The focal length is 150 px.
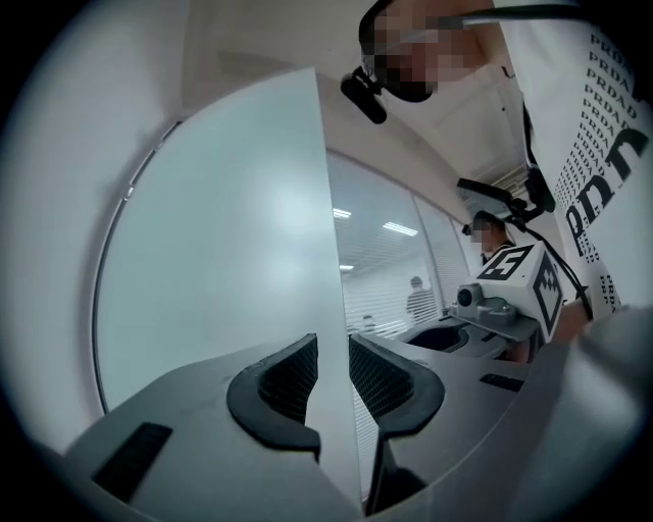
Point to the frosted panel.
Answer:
(224,265)

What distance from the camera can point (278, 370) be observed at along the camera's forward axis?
0.206 feet

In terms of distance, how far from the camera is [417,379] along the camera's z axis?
0.138ft
